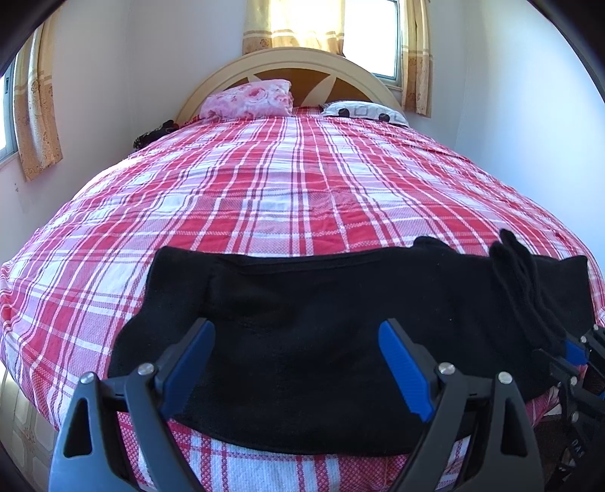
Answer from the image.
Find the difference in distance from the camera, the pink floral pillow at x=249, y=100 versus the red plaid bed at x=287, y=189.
695 mm

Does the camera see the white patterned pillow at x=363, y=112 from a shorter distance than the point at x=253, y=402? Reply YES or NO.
NO

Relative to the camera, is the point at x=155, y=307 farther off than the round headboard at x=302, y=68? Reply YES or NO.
NO

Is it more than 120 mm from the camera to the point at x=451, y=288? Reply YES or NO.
YES

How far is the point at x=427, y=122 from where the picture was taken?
1499 mm

